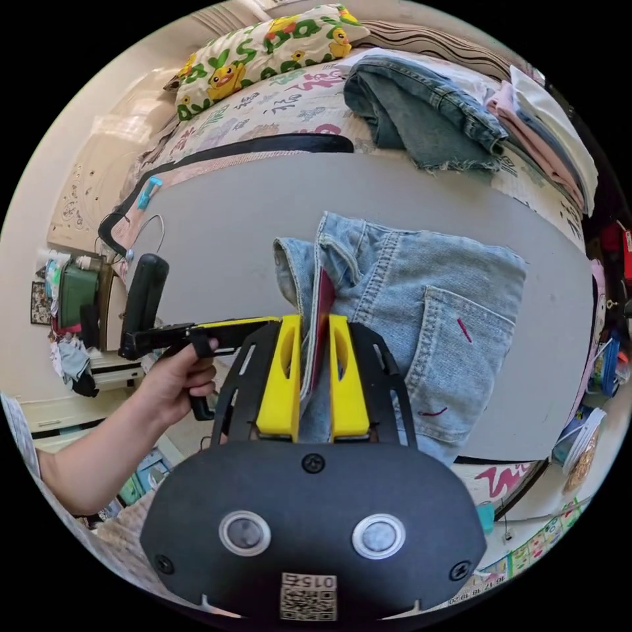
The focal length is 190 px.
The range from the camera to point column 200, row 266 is 12.8 in.
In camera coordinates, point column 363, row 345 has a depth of 3.6 in.
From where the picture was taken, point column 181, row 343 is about 6.6 in away.
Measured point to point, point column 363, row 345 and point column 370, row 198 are 9.3 in apart.
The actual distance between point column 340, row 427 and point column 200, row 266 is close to 15.2 in.
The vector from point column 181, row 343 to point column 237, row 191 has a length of 12.5 in.
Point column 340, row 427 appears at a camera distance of 2.3 in.
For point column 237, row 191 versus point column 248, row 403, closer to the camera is point column 248, row 403.
